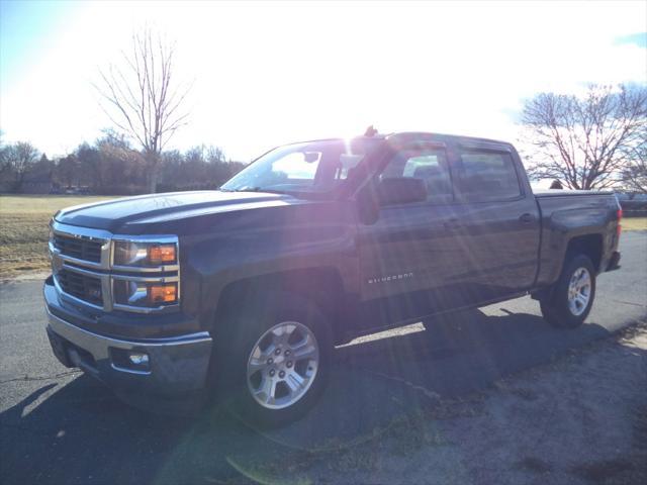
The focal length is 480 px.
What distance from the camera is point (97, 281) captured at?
296 cm

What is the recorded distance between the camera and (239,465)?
2.86m

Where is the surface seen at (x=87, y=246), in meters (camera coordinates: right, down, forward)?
(-1.49, 0.02, 3.05)

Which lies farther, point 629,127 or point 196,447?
point 629,127

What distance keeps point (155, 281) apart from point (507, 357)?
3.58 m

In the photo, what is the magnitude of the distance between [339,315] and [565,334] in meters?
3.33

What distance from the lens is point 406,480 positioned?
8.97ft

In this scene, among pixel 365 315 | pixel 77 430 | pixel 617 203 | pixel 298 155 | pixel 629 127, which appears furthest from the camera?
pixel 629 127

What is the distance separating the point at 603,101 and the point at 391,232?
2051 inches

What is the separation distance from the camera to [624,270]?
10.5 metres

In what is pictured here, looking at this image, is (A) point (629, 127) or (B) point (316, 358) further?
(A) point (629, 127)

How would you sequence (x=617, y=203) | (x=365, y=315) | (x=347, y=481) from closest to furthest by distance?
(x=347, y=481) < (x=365, y=315) < (x=617, y=203)

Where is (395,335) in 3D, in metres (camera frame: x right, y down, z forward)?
(0.82, 1.06, 5.48)

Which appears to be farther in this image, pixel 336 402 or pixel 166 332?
pixel 336 402

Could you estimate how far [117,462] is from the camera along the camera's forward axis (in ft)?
9.43

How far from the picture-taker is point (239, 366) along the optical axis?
2998 millimetres

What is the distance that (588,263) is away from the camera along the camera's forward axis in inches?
236

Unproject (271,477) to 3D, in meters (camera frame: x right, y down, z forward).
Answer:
(-0.29, 1.33, 2.72)

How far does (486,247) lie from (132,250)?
3204 millimetres

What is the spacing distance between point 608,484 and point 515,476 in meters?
0.51

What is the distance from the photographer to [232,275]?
9.67ft

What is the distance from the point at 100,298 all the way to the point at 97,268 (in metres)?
0.19

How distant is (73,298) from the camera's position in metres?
3.20
